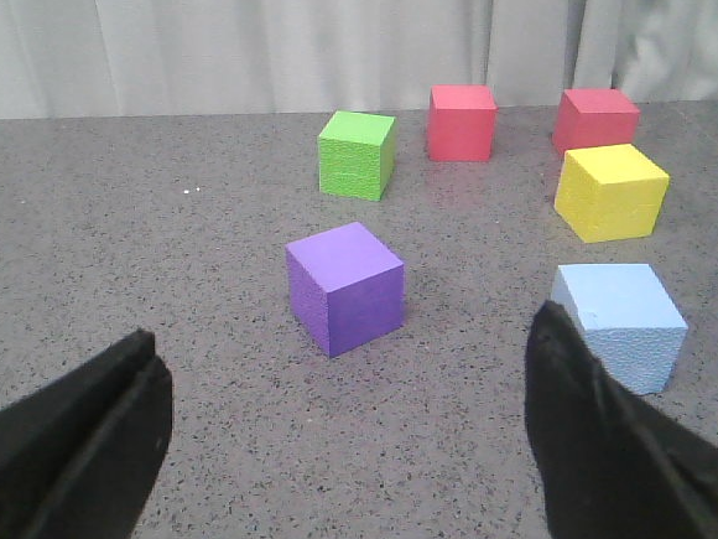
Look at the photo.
Hey, which is nearer the camera, the point at x=362, y=415 or the point at x=183, y=104?
The point at x=362, y=415
I want to know how far the point at x=69, y=311 is from the camera.
0.453 m
Can you estimate how far the point at x=207, y=112 is from the point at x=362, y=415?
0.485 m
Which is more close to camera, the point at x=105, y=471 or the point at x=690, y=333?
The point at x=105, y=471
Tell me the distance between the point at x=69, y=311 and the point at x=183, y=104.
0.351 m
The point at x=149, y=45 is how far from the camera?
0.675 m
